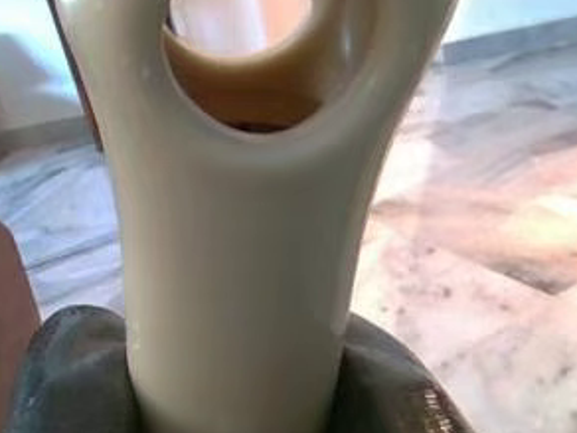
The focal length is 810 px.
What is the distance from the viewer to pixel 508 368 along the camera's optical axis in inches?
50.28

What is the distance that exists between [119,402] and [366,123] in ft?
0.111

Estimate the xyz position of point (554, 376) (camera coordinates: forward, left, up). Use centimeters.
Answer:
(123.9, -38.7, -23.8)

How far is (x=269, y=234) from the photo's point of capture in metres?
0.065

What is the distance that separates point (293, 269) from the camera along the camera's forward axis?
6.8 centimetres

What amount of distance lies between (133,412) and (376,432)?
0.023 metres

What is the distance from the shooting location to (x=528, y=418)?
1168 mm

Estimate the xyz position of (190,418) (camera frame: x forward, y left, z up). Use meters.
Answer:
(0.074, 0.009, -0.019)

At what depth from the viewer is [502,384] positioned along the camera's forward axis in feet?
4.090

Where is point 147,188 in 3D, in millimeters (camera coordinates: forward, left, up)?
(65, 11, 2)

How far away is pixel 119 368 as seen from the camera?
79 millimetres

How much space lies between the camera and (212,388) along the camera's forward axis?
2.83 inches

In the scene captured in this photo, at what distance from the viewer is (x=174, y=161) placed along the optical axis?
6.3cm

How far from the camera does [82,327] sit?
9.1 cm

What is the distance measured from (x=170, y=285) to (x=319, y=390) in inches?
0.71
